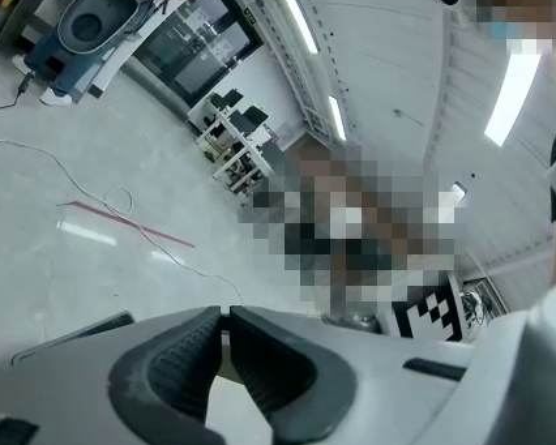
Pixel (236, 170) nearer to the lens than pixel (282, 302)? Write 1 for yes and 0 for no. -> 0
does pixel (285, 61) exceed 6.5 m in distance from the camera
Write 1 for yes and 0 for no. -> 0
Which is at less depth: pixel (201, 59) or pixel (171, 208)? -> Pixel (171, 208)
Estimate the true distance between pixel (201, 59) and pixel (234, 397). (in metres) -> 5.04 m
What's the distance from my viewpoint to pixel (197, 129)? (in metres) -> 4.03 m
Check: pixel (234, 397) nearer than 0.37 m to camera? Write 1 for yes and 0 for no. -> 0
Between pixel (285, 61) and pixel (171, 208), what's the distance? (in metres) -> 4.24 m
